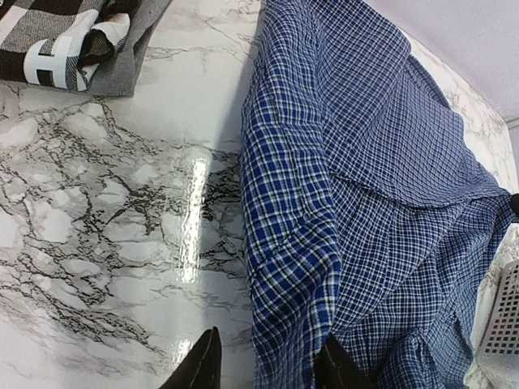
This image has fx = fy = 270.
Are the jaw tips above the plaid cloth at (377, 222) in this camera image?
no
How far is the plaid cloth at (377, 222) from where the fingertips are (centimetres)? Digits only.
16.9
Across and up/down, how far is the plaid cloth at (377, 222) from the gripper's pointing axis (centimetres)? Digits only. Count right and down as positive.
9.8, 2.5
